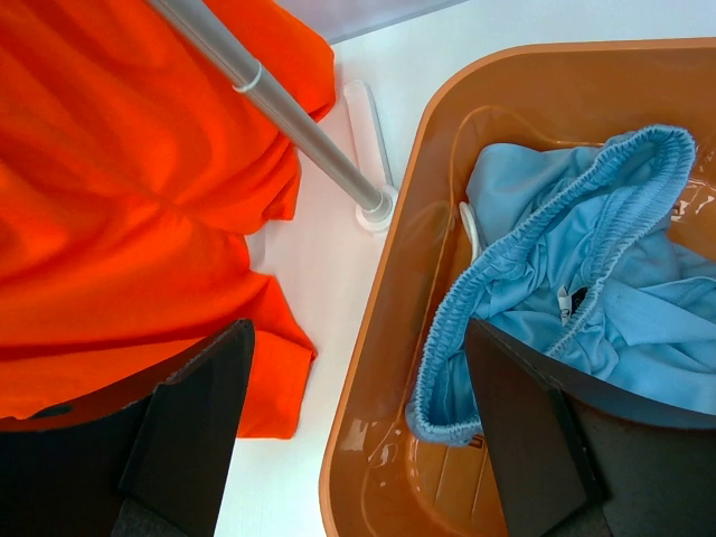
[request] Which object, the surface at (474, 460) or the surface at (651, 43), has more distance to the camera?
[reply] The surface at (474, 460) is deeper.
[request] Of the two, the surface at (148, 391) and the surface at (384, 436), which is closest to the camera?
[reply] The surface at (148, 391) is the nearer one.
[request] What distance separates the surface at (680, 168) from the camera in millimeters?
[reply] Close to 308 mm.
[request] Of the surface at (545, 418) and the surface at (316, 472), is the latter farther from the camera? Yes or no?
[reply] Yes
